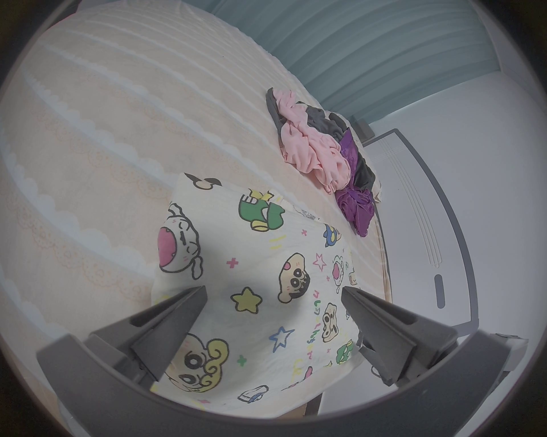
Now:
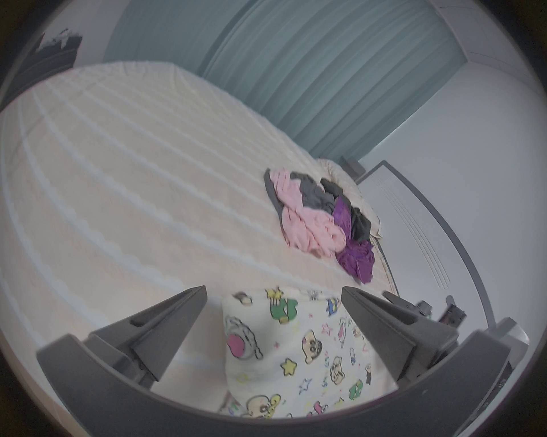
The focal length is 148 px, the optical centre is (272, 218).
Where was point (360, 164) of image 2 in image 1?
[371, 128]
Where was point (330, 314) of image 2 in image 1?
[327, 244]
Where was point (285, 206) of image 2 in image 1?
[287, 121]
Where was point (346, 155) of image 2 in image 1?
[357, 116]
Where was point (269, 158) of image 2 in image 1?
[275, 85]
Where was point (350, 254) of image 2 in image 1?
[351, 196]
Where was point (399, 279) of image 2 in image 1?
[390, 247]
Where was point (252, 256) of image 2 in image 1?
[238, 151]
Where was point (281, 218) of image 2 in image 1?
[280, 132]
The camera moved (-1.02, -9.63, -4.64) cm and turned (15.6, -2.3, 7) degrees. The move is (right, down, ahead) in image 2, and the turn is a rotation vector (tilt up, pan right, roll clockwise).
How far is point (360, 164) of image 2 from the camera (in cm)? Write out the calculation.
Same point in image 1: (371, 128)
Lens distortion: too large to triangulate
Estimated depth ~ 140.6 cm
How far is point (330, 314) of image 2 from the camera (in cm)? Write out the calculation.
Same point in image 1: (327, 244)
Lens distortion: too large to triangulate
Estimated depth ~ 22.9 cm
